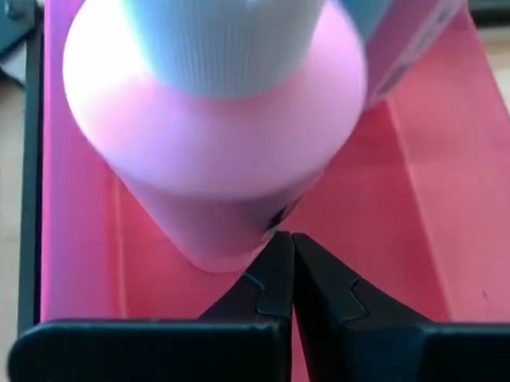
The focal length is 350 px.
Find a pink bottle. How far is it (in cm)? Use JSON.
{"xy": [216, 84], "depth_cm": 5.5}
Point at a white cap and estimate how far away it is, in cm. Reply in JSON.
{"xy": [222, 47], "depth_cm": 4.7}
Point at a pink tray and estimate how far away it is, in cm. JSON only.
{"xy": [423, 207], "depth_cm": 19.7}
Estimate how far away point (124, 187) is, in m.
0.18
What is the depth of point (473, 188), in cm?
16.7
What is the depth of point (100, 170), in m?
0.17
